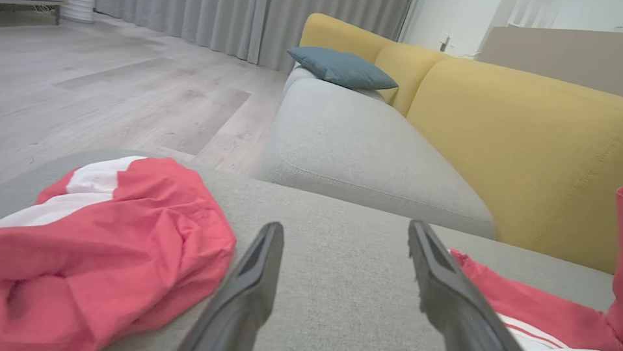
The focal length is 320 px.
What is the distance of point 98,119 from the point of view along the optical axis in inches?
51.92

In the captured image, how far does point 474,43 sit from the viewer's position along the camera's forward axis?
70.98 inches

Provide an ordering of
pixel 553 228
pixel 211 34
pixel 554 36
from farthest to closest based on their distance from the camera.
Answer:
pixel 211 34 > pixel 554 36 > pixel 553 228

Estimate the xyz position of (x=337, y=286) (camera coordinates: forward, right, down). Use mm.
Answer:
(287, 24, 103)

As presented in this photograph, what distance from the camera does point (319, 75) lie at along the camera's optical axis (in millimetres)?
1683

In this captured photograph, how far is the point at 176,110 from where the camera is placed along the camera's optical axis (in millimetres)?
1654

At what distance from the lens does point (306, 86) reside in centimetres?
132.5

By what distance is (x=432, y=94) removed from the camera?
140.2 centimetres

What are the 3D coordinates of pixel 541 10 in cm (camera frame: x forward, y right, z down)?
(160.5, 121.0, -87.6)

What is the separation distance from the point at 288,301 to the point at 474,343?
0.710 ft

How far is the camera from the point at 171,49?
9.665ft

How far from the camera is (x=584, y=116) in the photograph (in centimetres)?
62.3

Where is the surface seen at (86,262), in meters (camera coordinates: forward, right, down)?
(0.196, -0.134, 0.052)

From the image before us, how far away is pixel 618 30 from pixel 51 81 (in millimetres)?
2245

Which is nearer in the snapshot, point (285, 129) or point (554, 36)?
point (285, 129)

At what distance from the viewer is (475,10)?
191.7 cm

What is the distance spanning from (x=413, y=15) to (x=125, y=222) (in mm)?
3533

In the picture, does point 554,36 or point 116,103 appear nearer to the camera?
point 554,36

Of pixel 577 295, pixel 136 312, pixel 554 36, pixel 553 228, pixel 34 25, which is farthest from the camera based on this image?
pixel 34 25

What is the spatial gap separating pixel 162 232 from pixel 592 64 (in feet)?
4.418

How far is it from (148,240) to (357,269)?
0.187 metres

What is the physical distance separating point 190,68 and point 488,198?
235.7 cm

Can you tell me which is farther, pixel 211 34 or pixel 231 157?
pixel 211 34
